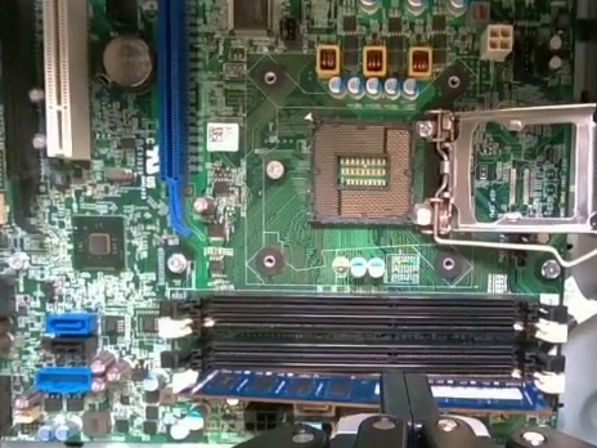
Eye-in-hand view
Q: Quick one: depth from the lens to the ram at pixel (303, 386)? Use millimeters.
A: 199 mm
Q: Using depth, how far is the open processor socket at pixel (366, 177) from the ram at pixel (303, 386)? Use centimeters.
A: 8.8 cm
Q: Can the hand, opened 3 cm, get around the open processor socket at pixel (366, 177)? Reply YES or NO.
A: NO
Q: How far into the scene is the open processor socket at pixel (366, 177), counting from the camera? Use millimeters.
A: 210 mm
